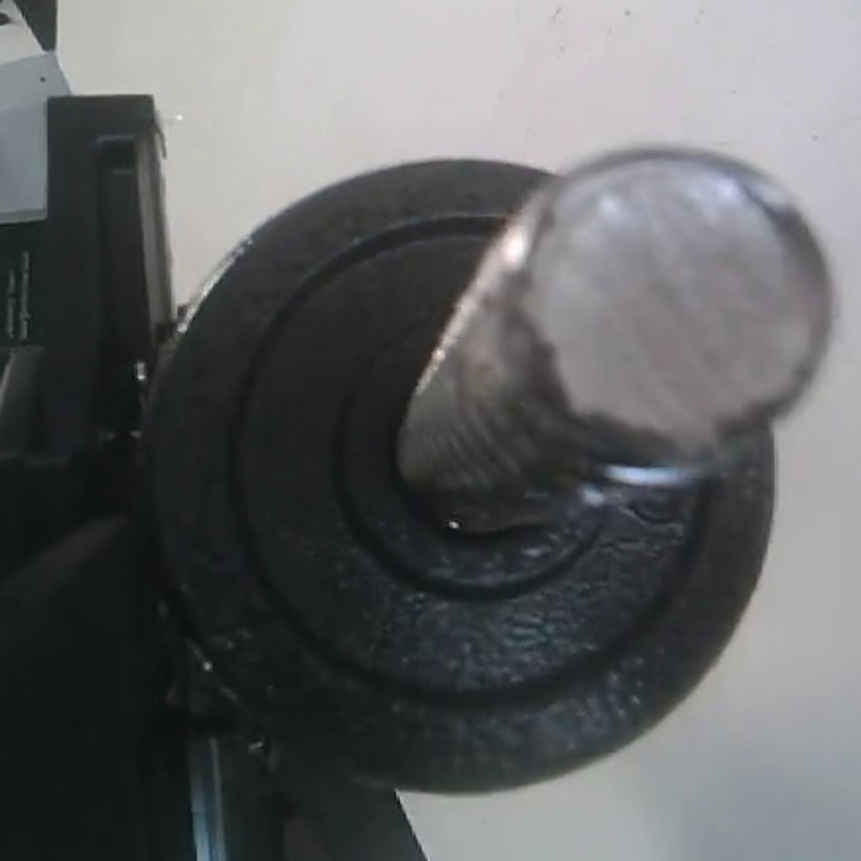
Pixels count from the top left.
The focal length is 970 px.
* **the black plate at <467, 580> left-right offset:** left by 0.5cm
